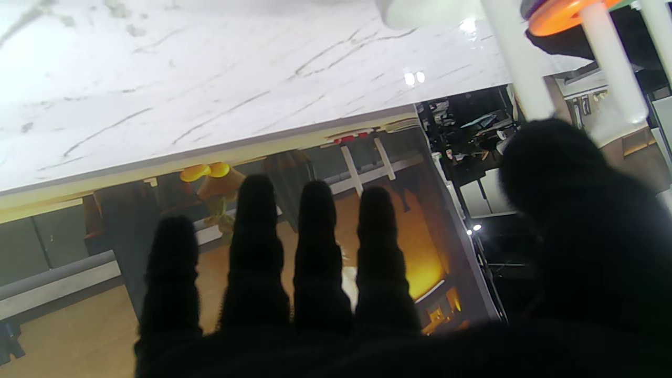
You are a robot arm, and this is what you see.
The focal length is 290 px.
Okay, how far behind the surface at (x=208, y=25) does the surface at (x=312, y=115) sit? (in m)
Estimated 0.202 metres.

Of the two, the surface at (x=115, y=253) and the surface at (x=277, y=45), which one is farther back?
The surface at (x=115, y=253) is further.

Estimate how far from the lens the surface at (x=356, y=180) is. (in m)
Depth: 0.759 metres.

